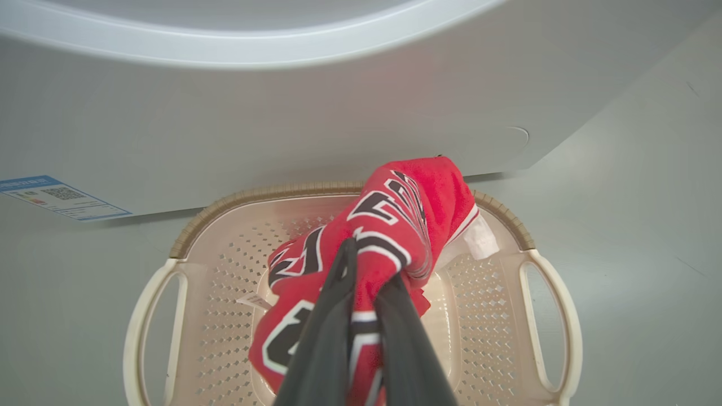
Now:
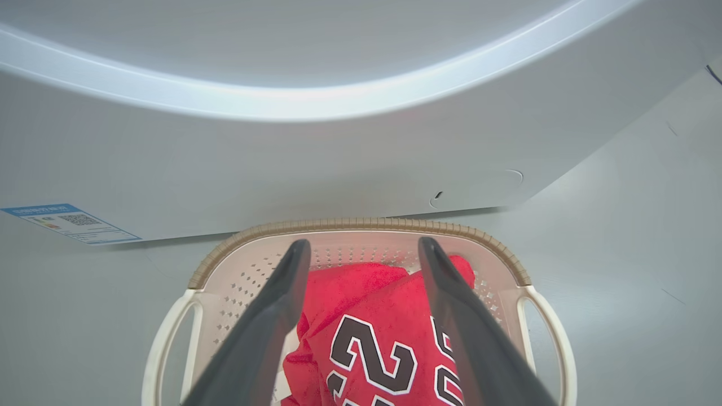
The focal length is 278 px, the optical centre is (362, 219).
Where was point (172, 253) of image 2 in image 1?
[165, 228]
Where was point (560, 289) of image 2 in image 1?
[567, 258]
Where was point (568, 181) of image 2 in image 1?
[579, 146]
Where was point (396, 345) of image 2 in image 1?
hidden
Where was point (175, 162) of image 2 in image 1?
[148, 125]
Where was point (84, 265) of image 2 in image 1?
[77, 242]
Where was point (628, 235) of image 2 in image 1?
[641, 202]
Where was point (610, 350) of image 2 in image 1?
[618, 319]
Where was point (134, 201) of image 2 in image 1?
[115, 171]
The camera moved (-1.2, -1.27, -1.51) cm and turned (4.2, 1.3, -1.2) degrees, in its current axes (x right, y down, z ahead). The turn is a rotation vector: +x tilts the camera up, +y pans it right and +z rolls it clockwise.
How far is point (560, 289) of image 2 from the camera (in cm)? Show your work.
Same point in image 1: (567, 258)
Lens distortion: small
Corrected for the turn = (567, 258) rotated by (-4.2, -1.3, 1.2) degrees = (559, 282)
Parallax in y = 282 - 289 = -7 px, too small to triangulate
Depth ≈ 37.9 cm
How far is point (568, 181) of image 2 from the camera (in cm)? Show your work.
Same point in image 1: (579, 146)
Lens distortion: small
Corrected for the turn = (579, 146) rotated by (-4.2, -1.3, 1.2) degrees = (567, 173)
Parallax in y = 173 - 181 = -8 px, too small to triangulate
Depth ≈ 45.5 cm
